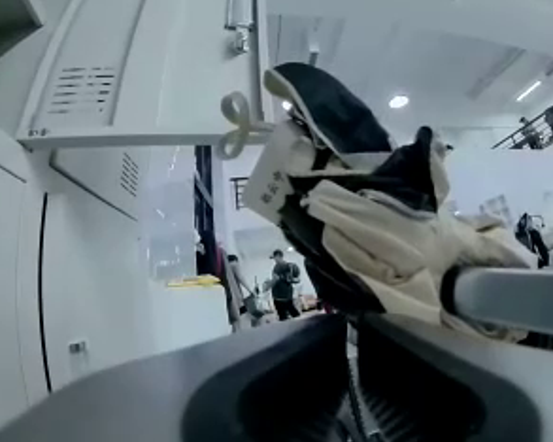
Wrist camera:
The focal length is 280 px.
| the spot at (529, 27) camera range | 1322 millimetres |
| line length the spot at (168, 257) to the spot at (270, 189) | 687 millimetres |
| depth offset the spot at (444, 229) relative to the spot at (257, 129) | -159 millimetres |
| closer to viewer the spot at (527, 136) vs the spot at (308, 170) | the spot at (308, 170) |
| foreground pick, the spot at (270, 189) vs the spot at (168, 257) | the spot at (270, 189) |
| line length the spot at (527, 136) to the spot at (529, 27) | 4692 millimetres |
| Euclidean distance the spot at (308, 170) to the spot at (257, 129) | 176 millimetres |
